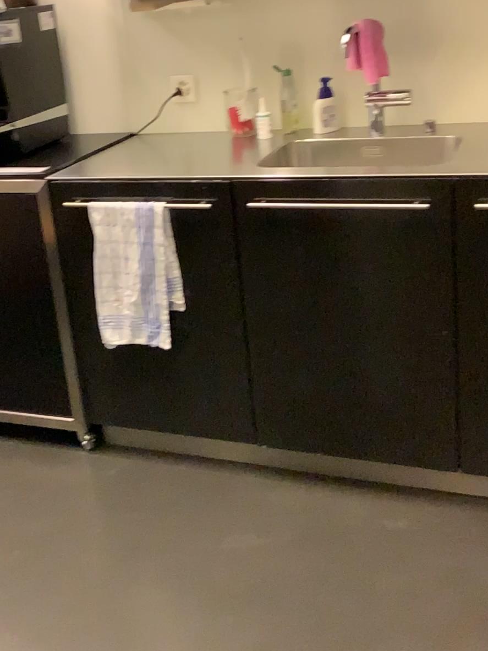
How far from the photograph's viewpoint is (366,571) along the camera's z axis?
7.15 feet

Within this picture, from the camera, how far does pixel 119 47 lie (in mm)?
2838

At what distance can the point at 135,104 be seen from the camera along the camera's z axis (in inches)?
114

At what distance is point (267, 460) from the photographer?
258cm

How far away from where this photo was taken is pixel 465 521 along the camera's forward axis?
2.35 meters

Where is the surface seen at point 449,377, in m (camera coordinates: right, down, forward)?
(0.51, 0.13, 2.26)

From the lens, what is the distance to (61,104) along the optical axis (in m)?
2.95

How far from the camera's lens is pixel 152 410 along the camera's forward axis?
2.64 meters

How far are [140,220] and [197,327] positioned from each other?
1.13 feet

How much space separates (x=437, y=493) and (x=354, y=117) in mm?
1111

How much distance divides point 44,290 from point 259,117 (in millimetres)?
869

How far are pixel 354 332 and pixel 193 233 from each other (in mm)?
496

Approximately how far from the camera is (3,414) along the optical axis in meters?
2.85

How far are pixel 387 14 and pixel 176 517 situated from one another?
1.55m

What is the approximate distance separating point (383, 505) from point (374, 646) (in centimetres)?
51

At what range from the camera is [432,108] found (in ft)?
8.50

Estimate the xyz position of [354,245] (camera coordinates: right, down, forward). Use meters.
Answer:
(0.28, -0.20, 2.20)

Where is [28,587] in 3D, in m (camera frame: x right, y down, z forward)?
(-0.53, 0.64, 2.20)
